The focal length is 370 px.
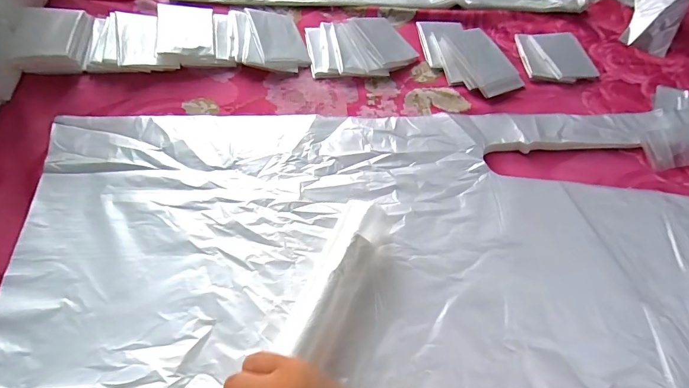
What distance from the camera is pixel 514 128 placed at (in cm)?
42.3

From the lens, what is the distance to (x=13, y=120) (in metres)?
0.390

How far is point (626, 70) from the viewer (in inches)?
19.49

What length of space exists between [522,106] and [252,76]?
331mm

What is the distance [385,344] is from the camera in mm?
314

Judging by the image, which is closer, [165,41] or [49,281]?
[49,281]

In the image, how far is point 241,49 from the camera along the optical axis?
446 millimetres

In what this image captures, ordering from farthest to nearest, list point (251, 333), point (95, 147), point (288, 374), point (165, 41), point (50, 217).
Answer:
point (165, 41), point (95, 147), point (50, 217), point (251, 333), point (288, 374)

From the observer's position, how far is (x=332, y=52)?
1.511 ft

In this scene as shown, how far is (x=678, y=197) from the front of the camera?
0.391 meters

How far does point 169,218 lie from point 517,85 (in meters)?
0.427

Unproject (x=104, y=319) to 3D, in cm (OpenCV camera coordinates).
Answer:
(-20.0, 10.4, 30.8)

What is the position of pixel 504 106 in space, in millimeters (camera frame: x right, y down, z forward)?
(195, -107, 454)

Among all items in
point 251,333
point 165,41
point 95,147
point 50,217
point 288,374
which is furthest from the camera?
point 165,41

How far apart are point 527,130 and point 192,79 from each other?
0.394 m

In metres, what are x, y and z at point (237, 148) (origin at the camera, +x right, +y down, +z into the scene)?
(-0.112, -0.047, 0.390)

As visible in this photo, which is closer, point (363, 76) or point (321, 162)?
point (321, 162)

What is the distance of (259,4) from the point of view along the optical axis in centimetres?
51.2

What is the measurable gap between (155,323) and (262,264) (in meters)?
0.098

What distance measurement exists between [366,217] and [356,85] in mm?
200

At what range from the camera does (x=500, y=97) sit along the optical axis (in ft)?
1.502

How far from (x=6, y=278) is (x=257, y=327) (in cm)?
21.5

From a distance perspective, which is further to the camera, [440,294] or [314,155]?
[314,155]
